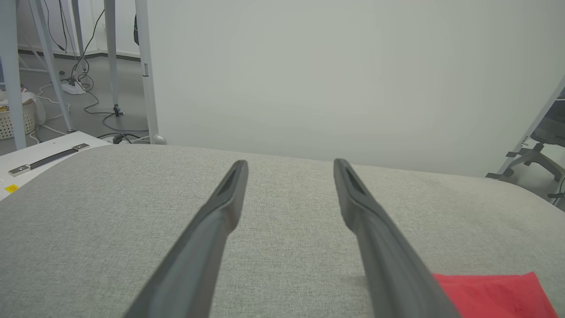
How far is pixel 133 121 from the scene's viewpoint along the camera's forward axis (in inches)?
46.37

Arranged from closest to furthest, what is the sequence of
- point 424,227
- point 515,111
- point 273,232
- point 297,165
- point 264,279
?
1. point 264,279
2. point 273,232
3. point 424,227
4. point 297,165
5. point 515,111

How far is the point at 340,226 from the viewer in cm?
27.7

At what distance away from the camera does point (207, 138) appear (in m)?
0.572

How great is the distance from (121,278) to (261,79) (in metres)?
0.437

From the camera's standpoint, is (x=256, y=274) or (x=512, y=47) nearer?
(x=256, y=274)

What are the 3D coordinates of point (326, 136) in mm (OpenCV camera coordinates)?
(122, -42, 589)

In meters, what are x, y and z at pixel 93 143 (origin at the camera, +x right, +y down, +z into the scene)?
(-0.597, -0.024, 0.664)

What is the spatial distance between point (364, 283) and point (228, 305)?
0.133 m

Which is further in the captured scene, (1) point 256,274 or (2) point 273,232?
(2) point 273,232

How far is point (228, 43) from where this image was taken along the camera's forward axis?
0.462 m

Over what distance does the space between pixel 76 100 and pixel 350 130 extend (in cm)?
165.2

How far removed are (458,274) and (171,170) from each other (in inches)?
15.79

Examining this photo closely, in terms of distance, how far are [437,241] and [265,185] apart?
0.248 metres

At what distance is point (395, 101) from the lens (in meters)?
0.551

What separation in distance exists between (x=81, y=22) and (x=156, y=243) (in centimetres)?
263.2

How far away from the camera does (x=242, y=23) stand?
44.6cm

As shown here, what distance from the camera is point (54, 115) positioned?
1.086 meters

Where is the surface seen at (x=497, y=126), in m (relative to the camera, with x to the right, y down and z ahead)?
(0.628, -0.074, 0.600)

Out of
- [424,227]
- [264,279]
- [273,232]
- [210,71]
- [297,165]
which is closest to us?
[264,279]

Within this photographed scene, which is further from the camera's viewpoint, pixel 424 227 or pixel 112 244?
pixel 424 227

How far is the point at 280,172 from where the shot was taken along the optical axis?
0.371 m

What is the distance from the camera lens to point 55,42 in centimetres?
173.5
